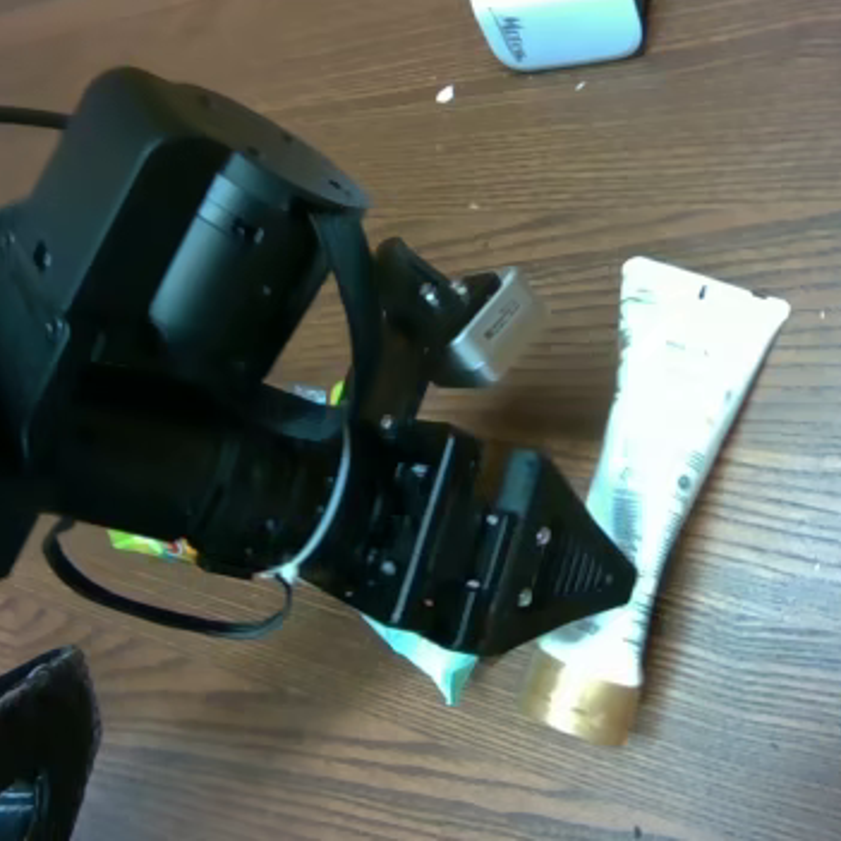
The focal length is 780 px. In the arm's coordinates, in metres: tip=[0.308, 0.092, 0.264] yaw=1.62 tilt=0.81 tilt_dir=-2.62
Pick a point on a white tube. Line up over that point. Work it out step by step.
White tube: pixel (700, 327)
Where the gripper would land: (742, 643)
Offset right in the image ≈ -0.003 m
Offset up in the image ≈ 0.136 m
Image right, in the arm's axes = (cos(yaw), sin(yaw)) = (cos(1.62), sin(1.62)) = (-0.049, 0.999)
Image up, in the arm's axes = (-sin(yaw), cos(yaw)) = (-0.999, -0.049)
Move = offset right × image right + offset up × image up = -0.003 × (-0.049, 0.999) + 0.136 × (-0.999, -0.049) = (-0.136, -0.010) m
Target = tip + move = (0.308, 0.092) + (-0.136, -0.010) = (0.172, 0.082) m
Length of the move = √((-0.136)² + (-0.010)²) = 0.136 m
Lined up before the move (within 0.02 m)? 0.136 ≥ 0.02, so no
